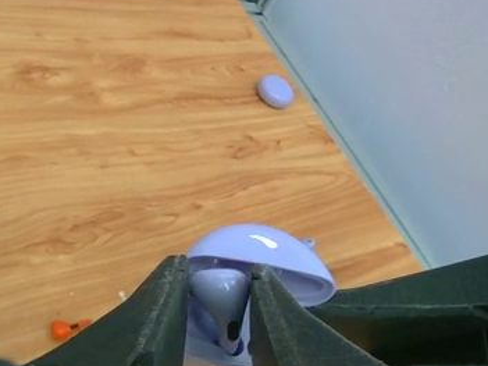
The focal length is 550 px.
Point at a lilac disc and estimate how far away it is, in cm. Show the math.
Pixel: (273, 88)
Edge pixels: (262, 77), (288, 103)
Apparent size = √((288 − 262)² + (103 − 77)²) = 37 px
Real size ≈ 4.6 cm
Depth = focal length × real size / apparent size = 550 × 4.6 / 37 = 68.4 cm
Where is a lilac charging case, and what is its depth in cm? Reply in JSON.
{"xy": [239, 245], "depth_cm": 15.3}
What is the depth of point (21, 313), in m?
0.401
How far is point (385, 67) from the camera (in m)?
0.755
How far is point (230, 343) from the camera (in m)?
0.151
